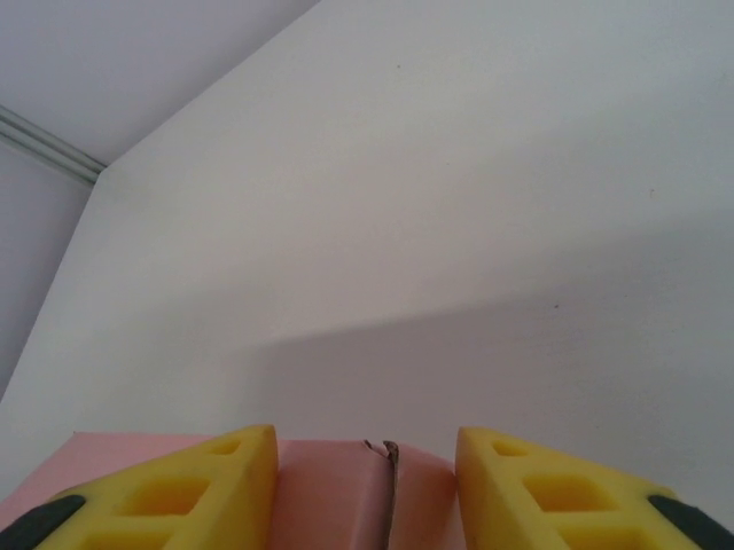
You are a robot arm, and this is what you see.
**Q: lateral offset of the paper box located at (344,504) from the end effector's fingertips.**
left 5 millimetres

